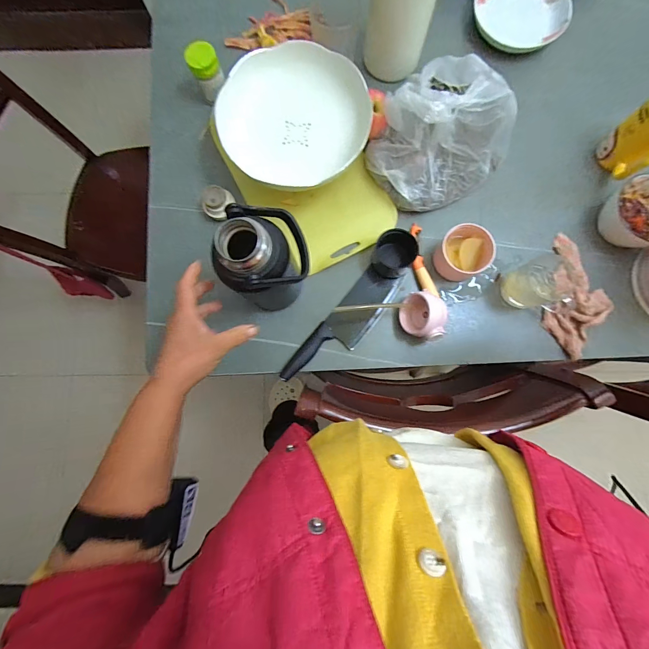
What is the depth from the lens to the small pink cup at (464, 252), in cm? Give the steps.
Opposite edges: (432, 254), (495, 254)
Actual span parallel to the image plane: about 10.6 cm
Span in the image = 495 - 432 = 63 px
Focal length: about 320 px
Distance from the camera = focal length * actual span / span in the image = 320 * 10.6 / 63 = 53.8 cm
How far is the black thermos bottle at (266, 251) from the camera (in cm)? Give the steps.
Opposite edges: (264, 207), (264, 310)
Actual span parallel to the image plane: about 15.0 cm
Span in the image = 310 - 207 = 103 px
Distance from the camera = focal length * actual span / span in the image = 320 * 15.0 / 103 = 46.6 cm
